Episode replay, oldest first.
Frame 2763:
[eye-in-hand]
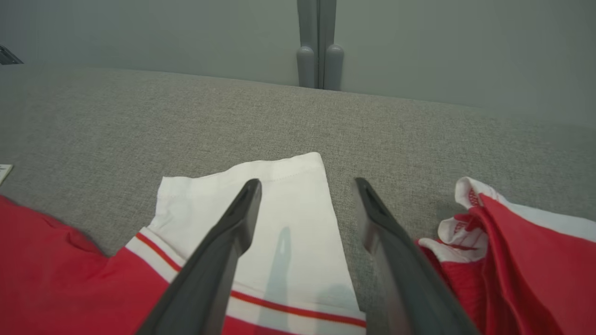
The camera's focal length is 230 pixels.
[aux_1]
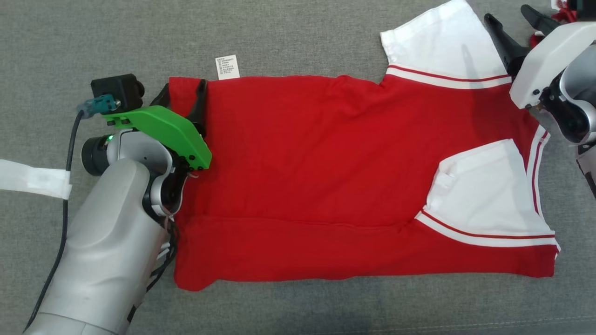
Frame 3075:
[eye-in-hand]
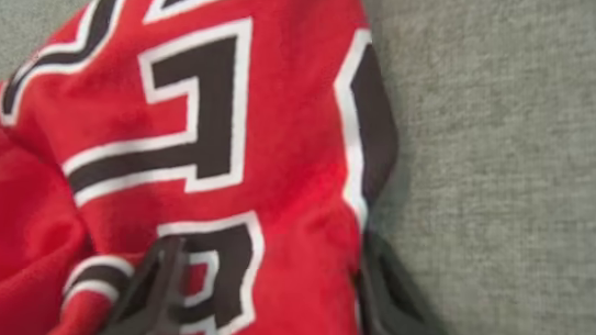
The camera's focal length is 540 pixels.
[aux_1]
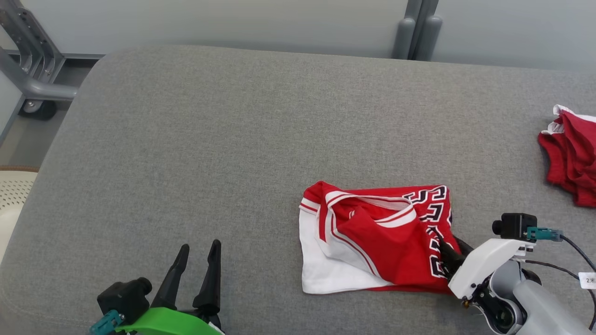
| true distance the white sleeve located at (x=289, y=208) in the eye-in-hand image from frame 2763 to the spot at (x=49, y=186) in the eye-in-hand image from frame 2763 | 20.7 cm |
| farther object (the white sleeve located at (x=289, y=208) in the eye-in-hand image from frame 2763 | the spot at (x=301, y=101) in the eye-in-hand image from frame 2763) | the spot at (x=301, y=101) in the eye-in-hand image from frame 2763 |
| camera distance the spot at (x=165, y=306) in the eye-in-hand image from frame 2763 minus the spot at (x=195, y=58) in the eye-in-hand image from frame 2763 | -48.1 cm |
